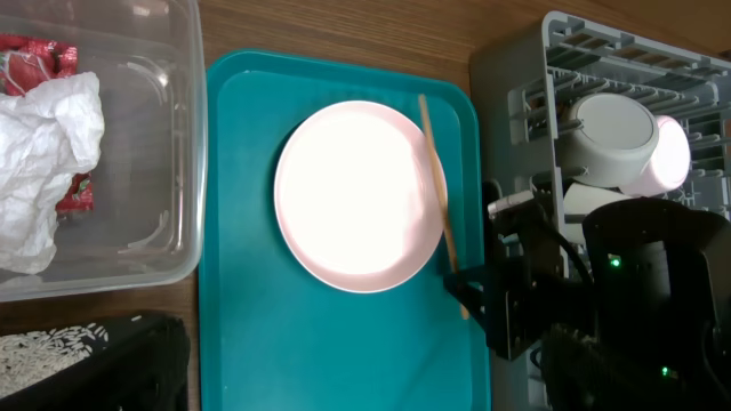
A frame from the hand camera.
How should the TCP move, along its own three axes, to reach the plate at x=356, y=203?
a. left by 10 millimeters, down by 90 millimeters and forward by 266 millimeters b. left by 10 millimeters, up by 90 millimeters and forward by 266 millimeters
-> a. left by 10 millimeters, down by 90 millimeters and forward by 266 millimeters
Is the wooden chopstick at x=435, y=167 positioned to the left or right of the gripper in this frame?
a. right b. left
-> a. right
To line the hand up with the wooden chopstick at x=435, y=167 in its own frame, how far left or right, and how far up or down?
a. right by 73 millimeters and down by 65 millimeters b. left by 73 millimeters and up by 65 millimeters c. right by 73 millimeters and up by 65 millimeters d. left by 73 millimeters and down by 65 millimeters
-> a. right by 73 millimeters and down by 65 millimeters
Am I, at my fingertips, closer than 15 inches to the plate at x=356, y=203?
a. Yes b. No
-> a. Yes
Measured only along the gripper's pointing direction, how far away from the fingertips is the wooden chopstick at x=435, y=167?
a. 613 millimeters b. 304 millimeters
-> b. 304 millimeters
